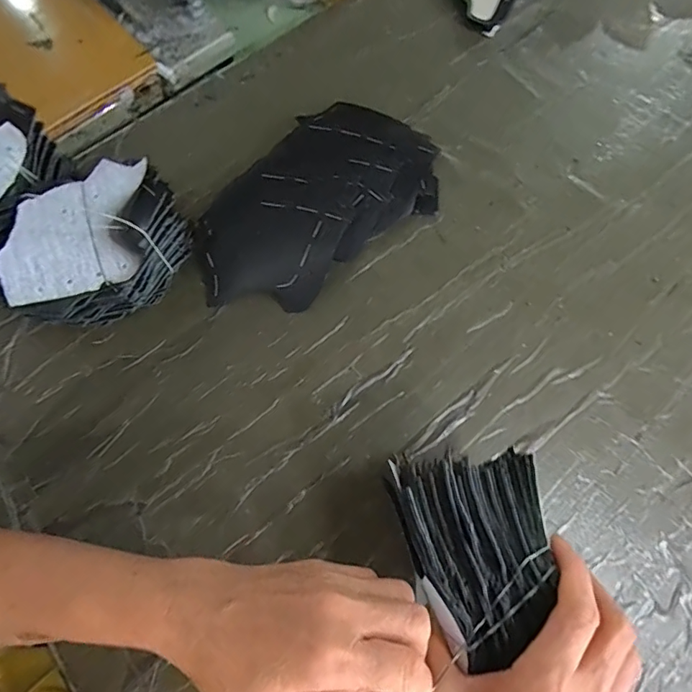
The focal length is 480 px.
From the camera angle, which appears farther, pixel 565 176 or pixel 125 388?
pixel 565 176

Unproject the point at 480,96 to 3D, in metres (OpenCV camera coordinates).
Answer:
(0.148, -0.276, 0.527)

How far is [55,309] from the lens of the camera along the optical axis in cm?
38.0

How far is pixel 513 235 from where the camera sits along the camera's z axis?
0.473 meters

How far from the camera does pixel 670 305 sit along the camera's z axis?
17.40 inches

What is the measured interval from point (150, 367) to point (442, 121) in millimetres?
392

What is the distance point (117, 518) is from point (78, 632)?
13.9 cm

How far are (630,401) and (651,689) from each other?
21.0cm

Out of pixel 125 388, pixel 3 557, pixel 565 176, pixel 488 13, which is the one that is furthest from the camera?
pixel 488 13

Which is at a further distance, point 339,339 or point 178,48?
point 178,48

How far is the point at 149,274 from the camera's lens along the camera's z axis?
42.4 cm

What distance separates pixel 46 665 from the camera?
1.231 feet

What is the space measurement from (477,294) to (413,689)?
0.324 metres

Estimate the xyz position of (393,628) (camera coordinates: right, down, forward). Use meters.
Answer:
(0.023, 0.138, 0.233)

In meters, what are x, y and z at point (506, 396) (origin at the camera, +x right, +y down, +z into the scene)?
(0.139, 0.044, 0.416)

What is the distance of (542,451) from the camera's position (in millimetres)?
399

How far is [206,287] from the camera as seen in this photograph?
1.471 feet

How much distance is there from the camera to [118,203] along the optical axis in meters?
0.385

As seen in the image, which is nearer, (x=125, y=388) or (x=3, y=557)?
(x=3, y=557)

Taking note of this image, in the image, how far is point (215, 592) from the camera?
243 mm

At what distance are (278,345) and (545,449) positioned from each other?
0.247 meters

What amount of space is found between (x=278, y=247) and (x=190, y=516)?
0.240 meters

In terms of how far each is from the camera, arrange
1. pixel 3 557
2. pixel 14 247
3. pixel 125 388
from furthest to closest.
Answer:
pixel 125 388 → pixel 14 247 → pixel 3 557
